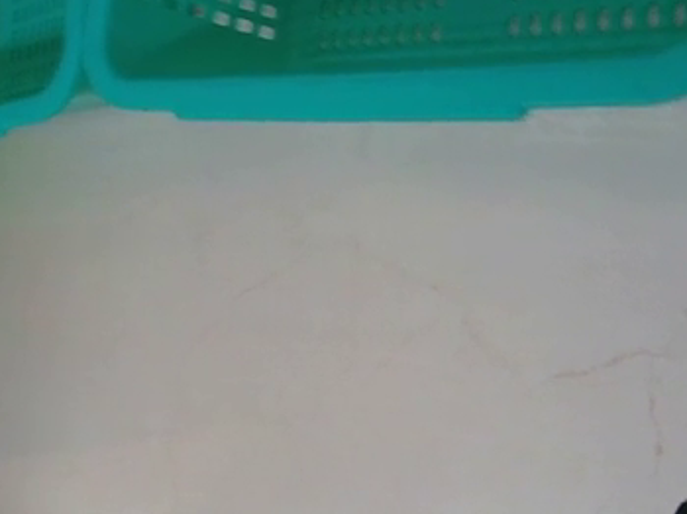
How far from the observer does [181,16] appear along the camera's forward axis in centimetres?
34.2

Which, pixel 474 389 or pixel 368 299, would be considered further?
pixel 368 299

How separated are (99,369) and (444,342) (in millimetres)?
235

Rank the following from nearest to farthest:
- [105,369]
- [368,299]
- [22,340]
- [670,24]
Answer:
1. [670,24]
2. [368,299]
3. [105,369]
4. [22,340]

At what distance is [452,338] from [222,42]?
0.172 meters

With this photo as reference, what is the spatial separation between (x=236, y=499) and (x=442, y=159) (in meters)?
0.204

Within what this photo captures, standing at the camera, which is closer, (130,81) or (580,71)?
(580,71)

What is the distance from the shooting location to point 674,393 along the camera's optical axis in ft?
0.941

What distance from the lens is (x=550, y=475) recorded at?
31.0 cm

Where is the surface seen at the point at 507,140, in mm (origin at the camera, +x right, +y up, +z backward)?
(67, 48, -327)

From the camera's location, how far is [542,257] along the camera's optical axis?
1.037 feet

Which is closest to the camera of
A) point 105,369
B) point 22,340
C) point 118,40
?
point 118,40

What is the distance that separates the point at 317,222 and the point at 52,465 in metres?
0.259

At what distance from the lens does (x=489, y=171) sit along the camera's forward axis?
330mm

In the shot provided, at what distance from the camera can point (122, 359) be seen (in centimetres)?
45.5

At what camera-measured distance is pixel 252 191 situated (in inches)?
15.89

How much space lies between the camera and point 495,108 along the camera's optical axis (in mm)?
220

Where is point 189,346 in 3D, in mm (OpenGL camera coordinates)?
(-86, -50, -423)

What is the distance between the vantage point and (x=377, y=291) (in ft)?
1.175

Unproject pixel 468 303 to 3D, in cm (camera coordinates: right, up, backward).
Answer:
(5.2, -2.0, -33.3)

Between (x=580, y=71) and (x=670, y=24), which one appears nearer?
(x=580, y=71)

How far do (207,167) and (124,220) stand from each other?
0.241 feet

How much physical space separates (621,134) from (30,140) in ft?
1.280
